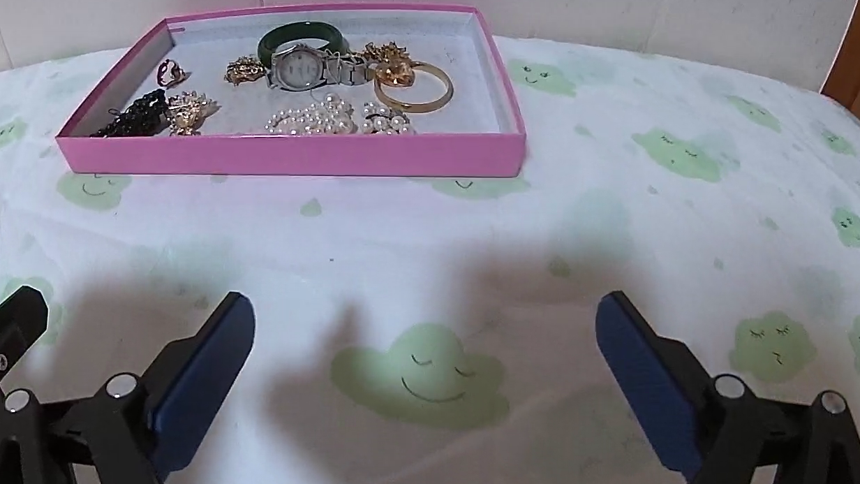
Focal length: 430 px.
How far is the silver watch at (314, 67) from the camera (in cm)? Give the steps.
Real span ≈ 7.0 cm
Opposite edges: (269, 67), (368, 67)
Span in the image = 368 - 269 = 99 px
Depth = focal length * real span / span in the image = 430 * 7.0 / 99 = 30.4 cm
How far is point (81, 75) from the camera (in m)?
0.327
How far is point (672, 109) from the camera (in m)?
0.301
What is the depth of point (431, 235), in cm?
20.4
